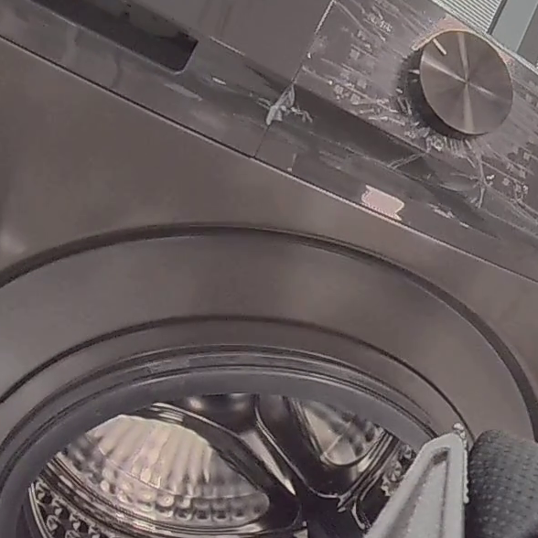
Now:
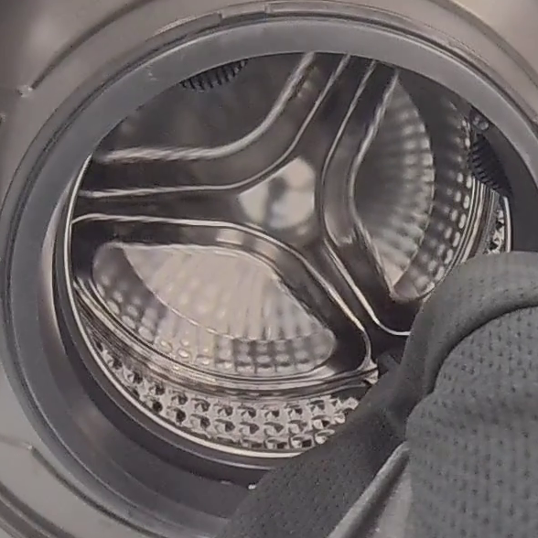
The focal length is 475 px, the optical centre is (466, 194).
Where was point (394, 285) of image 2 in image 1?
[325, 452]
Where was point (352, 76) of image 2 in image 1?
hidden
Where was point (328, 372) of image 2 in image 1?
[261, 528]
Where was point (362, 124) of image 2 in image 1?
hidden
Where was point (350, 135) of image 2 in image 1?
hidden
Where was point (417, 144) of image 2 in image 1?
hidden
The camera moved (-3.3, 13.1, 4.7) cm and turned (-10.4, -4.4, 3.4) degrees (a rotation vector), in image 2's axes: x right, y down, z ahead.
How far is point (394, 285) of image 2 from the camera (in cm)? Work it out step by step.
In image 1: (325, 452)
Lens distortion: too large to triangulate
Depth by eye ~ 59.3 cm
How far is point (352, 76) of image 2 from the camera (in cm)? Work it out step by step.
In image 1: hidden, so can't triangulate
Depth by eye ~ 49.2 cm
